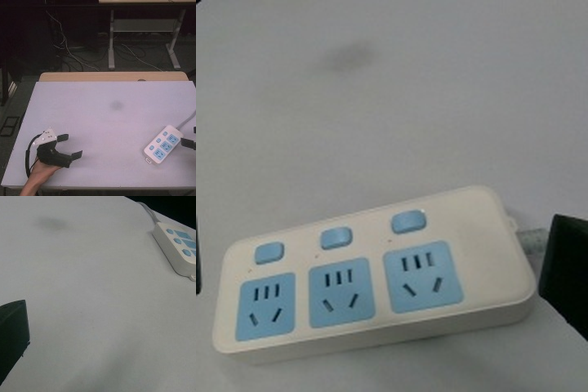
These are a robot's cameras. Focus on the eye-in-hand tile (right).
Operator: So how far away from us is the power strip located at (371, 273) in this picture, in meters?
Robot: 0.184 m from the camera.
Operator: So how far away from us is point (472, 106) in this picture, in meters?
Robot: 0.285 m from the camera.
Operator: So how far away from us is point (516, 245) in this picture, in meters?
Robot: 0.182 m from the camera.
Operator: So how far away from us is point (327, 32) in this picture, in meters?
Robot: 0.409 m from the camera.
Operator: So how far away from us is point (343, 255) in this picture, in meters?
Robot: 0.194 m from the camera.
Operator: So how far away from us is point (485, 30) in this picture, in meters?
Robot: 0.339 m from the camera.
